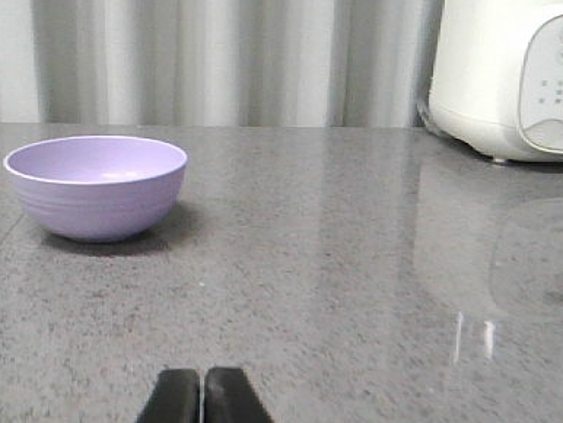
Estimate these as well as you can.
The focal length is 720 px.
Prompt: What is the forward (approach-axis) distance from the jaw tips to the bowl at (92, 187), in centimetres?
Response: Around 35.1 centimetres to go.

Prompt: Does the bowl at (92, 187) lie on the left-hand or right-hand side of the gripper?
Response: I'm going with left.

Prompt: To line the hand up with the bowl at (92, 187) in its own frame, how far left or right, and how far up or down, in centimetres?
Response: It's 6.8 centimetres to the left and 6.6 centimetres down.

